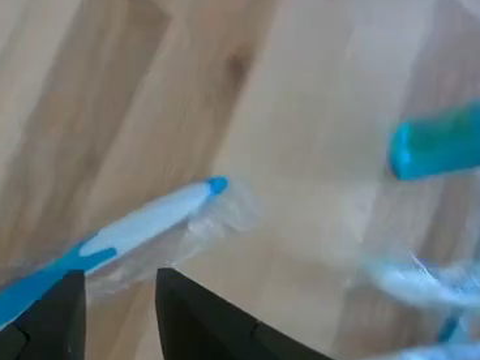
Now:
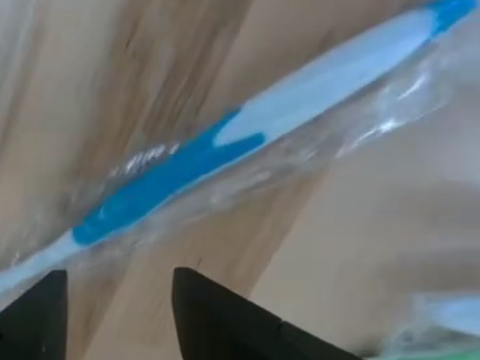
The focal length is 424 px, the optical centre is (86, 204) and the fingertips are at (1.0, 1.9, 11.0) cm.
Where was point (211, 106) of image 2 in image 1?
[77, 232]
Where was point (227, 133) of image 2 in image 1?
[89, 247]
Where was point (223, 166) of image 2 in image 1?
[87, 271]
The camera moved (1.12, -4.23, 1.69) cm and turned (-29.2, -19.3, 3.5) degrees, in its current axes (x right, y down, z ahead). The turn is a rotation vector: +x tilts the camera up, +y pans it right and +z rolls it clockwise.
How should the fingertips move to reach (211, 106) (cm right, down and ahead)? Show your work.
Match in image 1: (77, 232)
Lens distortion: small
Without the rotation = (77, 232) rotated by (29.2, 19.3, -3.5) degrees = (230, -9)
Parallax in y = -9 - 106 = -115 px
Pixels from centre = -9 - 204 = -213 px
Depth = (focal length * move down - pixels from centre * move ahead) / parallax = (424 * (-4.23) - (-213) * 1.69) / (-115) = (-1793.52 - (-359.97)) / (-115) = -1433.55 / (-115) = 12.5 cm
Right of the camera = (x - centre x) * depth / focal length = (211 - 86) * 12.5 / 424 = 3.7 cm
Down from the camera = (y - centre y) * depth / focal length = (106 - 204) * 12.5 / 424 = -2.9 cm
From the fingertips = (right, down, depth) - fingertips = (3.7, -2.9, 12.5) - (1.0, 1.9, 11.0) = (2.7, -4.8, 1.5) cm
Between the fingers? no
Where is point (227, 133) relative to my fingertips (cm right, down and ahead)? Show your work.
Match in image 1: (89, 247)
Lens distortion: small
Without the rotation = (89, 247) rotated by (29.2, 19.3, -3.5) degrees = (244, 8)
Parallax in y = 8 - 133 = -125 px
Pixels from centre = 8 - 204 = -196 px
Depth = (focal length * move down - pixels from centre * move ahead) / parallax = (424 * (-4.23) - (-196) * 1.69) / (-125) = (-1793.52 - (-331.24)) / (-125) = -1462.28 / (-125) = 11.7 cm
Right of the camera = (x - centre x) * depth / focal length = (227 - 86) * 11.7 / 424 = 3.9 cm
Down from the camera = (y - centre y) * depth / focal length = (133 - 204) * 11.7 / 424 = -2.0 cm
From the fingertips = (right, down, depth) - fingertips = (3.9, -2.0, 11.7) - (1.0, 1.9, 11.0) = (2.9, -3.9, 0.7) cm
Between the fingers? no
